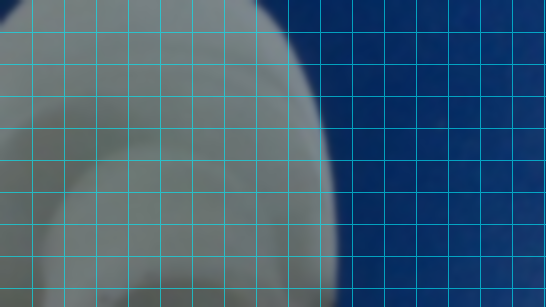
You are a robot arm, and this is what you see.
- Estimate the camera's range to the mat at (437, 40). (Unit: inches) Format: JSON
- {"result_in": 5.3}
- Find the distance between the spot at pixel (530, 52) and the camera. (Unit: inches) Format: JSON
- {"result_in": 5.4}
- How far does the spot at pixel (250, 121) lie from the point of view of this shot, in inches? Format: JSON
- {"result_in": 5.1}
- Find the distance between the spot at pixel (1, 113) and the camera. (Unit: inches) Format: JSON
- {"result_in": 4.9}
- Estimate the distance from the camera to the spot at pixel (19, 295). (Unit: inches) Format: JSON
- {"result_in": 4.9}
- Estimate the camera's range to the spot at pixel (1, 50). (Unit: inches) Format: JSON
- {"result_in": 5.0}
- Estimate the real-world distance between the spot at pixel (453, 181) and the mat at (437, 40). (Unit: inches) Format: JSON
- {"result_in": 0.8}
